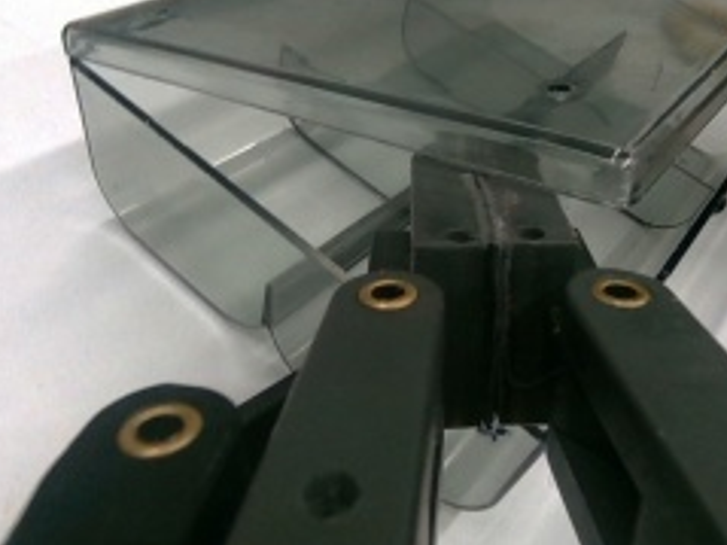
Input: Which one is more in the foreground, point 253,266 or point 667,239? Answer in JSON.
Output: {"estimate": "point 253,266"}
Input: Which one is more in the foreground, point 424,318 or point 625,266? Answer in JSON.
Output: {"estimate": "point 424,318"}
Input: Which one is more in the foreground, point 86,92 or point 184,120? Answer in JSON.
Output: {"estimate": "point 86,92"}
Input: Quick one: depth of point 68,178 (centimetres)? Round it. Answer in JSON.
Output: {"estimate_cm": 18}
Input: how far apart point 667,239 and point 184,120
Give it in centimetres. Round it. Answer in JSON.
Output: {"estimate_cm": 15}
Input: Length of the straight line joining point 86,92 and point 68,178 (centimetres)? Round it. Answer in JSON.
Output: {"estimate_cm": 4}
